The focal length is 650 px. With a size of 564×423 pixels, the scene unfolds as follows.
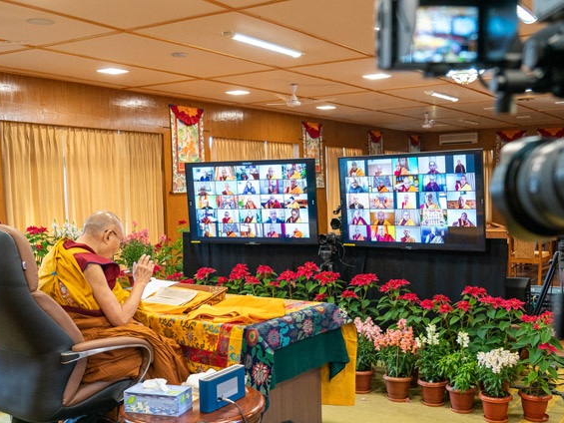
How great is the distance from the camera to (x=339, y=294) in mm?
4491

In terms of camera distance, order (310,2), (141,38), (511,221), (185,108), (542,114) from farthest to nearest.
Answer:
(542,114) → (185,108) → (141,38) → (310,2) → (511,221)

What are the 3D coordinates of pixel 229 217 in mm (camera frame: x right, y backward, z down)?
(-415, -5095, 51)

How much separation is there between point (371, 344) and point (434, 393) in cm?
51

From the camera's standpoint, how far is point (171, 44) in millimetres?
5385

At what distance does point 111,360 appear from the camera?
2.75 m

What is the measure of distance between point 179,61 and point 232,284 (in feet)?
7.77

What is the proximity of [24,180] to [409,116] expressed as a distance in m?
7.01

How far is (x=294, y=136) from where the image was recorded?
10.8 meters

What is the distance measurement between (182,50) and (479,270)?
10.4ft

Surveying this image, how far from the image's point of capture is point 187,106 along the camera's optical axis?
8.67 meters

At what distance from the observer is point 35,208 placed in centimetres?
682

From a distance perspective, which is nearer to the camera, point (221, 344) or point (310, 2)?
point (221, 344)

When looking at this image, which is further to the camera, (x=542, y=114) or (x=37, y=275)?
(x=542, y=114)

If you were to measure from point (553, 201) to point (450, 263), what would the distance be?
10.9ft

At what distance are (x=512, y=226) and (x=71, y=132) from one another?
682 centimetres

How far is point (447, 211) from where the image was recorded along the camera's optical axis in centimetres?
405

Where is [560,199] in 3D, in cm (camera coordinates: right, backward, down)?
(38, -90, -2)

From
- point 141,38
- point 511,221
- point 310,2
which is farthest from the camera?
point 141,38

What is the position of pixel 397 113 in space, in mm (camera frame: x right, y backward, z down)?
(1961, -10988, -1665)

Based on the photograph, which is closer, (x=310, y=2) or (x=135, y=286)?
(x=135, y=286)

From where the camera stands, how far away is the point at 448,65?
1063 mm

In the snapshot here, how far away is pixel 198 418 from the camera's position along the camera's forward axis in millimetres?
2305
